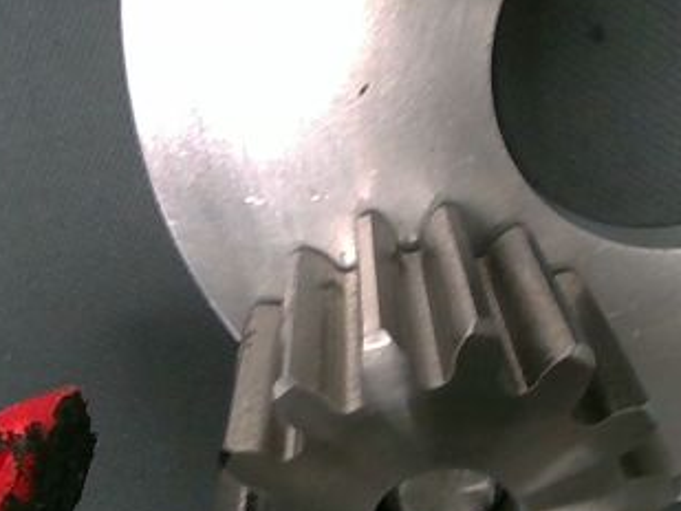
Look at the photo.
camera to the larger gear @ (441, 454) distance pls
In cm, please.
Answer:
8.8
Depth of pixel (113, 390) from the viewer in cm?
Answer:
12.8
The larger gear @ (441, 454) is how far from pixel (576, 69) in cm?
Answer:
5.4
What distance separates pixel (307, 49) from the camera in cm?
Answer:
10.2
Tell me if pixel (635, 34) is nearer to the camera than 18 cm.
Answer:
Yes
Estimate depth: pixel (366, 82). In cm, please.
Answer:
10.4
What distance separates pixel (351, 472) from the camera in cm?
Answer:
8.9
So how far away from us is pixel (576, 69) in this picture in cm?
Answer:
11.0
